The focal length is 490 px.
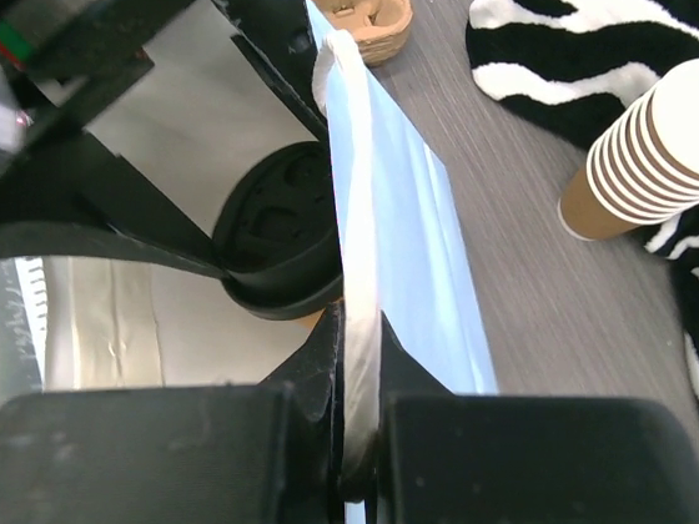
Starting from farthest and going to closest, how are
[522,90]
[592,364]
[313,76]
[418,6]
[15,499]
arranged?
[418,6], [522,90], [592,364], [313,76], [15,499]

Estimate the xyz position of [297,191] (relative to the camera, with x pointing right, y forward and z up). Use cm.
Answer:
(-2.2, 21.4, 3.1)

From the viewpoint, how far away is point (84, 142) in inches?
7.20

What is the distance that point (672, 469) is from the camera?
31 millimetres

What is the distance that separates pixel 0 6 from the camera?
9.6cm

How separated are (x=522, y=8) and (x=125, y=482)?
0.536 metres

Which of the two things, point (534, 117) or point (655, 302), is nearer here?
point (655, 302)

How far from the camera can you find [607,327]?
452 mm

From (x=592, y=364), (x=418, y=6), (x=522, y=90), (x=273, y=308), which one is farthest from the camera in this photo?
(x=418, y=6)

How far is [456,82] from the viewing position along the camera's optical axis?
520 millimetres

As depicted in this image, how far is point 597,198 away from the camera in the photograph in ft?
1.286

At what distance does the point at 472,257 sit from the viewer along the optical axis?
467 mm

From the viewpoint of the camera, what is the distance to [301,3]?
0.124m

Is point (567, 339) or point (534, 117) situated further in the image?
point (534, 117)

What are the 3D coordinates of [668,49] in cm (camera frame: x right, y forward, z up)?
(26.0, 38.4, 17.4)

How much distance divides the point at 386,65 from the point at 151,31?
0.431 m

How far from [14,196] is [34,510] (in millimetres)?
129

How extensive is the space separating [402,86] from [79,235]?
1.410 feet

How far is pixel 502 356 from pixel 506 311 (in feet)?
0.138

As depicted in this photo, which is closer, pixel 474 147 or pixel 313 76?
pixel 313 76

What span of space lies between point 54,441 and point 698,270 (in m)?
0.514

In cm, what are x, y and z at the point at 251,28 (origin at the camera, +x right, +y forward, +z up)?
(-2.4, 12.0, 5.7)

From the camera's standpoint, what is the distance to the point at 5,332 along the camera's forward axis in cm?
43.2
